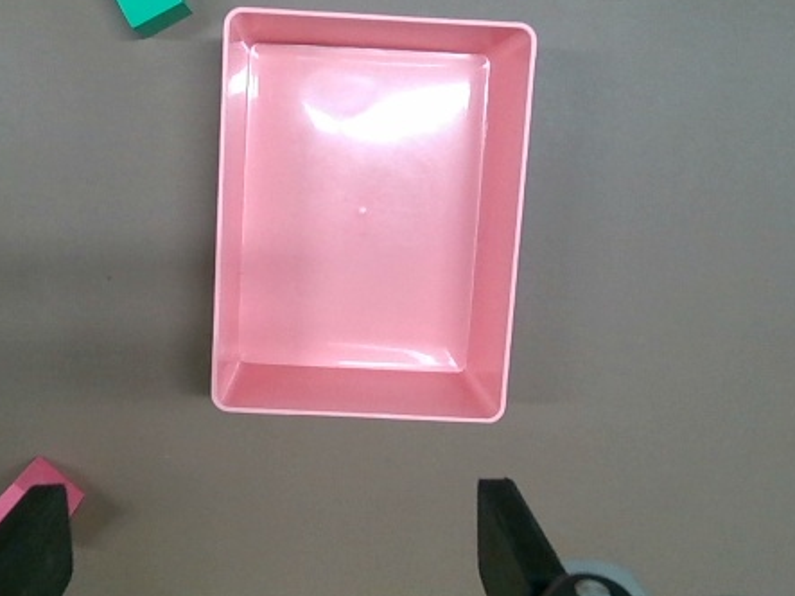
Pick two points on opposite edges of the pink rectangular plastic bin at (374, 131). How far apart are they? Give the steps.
Real size ≈ 32.5 cm
Edge pixels: (358, 414), (381, 17)
Size in the image = √((381 − 358)² + (414 − 17)²) = 398 px
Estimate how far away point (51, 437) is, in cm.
67.4
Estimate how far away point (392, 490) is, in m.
0.683
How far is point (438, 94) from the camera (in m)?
0.633
